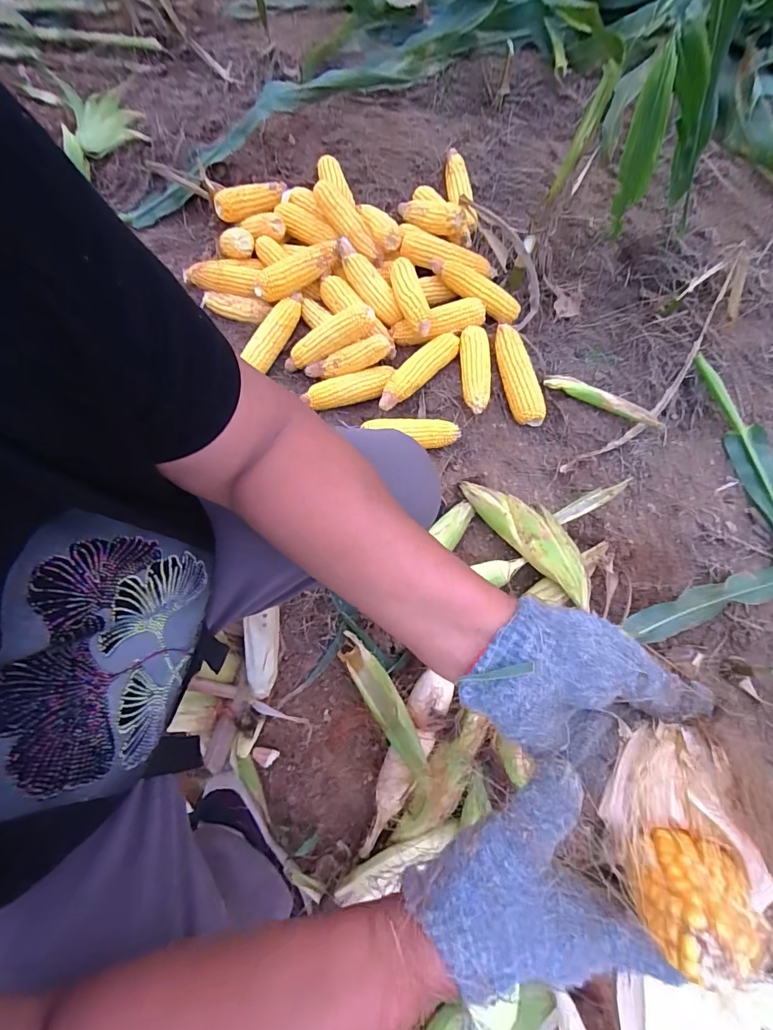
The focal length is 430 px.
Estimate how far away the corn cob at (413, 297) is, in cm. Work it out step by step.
Edge pixels: (395, 258), (425, 336)
Real span ~ 16.8 cm
Span in the image = sqrt((425 - 395)**2 + (336 - 258)**2) = 84 px
Distance = focal length * real span / span in the image = 430 * 16.8 / 84 = 86.0 cm
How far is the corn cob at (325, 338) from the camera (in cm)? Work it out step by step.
Edge pixels: (285, 363), (374, 315)
Real span ~ 20.0 cm
Span in the image = sqrt((374 - 285)**2 + (363 - 315)**2) = 101 px
Distance = focal length * real span / span in the image = 430 * 20.0 / 101 = 85.1 cm
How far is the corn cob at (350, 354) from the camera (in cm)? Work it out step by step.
Edge pixels: (306, 375), (391, 340)
Real span ~ 18.1 cm
Span in the image = sqrt((391 - 306)**2 + (375 - 340)**2) = 92 px
Distance = focal length * real span / span in the image = 430 * 18.1 / 92 = 84.6 cm
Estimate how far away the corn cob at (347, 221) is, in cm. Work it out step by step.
Edge pixels: (316, 183), (378, 260)
Real span ~ 21.3 cm
Span in the image = sqrt((378 - 316)**2 + (260 - 183)**2) = 99 px
Distance = focal length * real span / span in the image = 430 * 21.3 / 99 = 92.5 cm
